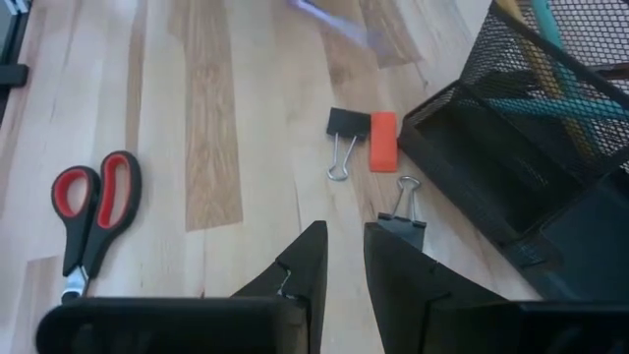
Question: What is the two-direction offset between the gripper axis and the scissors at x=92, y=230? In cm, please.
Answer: Left 18.2 cm / down 6.7 cm

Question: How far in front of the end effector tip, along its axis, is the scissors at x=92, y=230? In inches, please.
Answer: 4.6 in

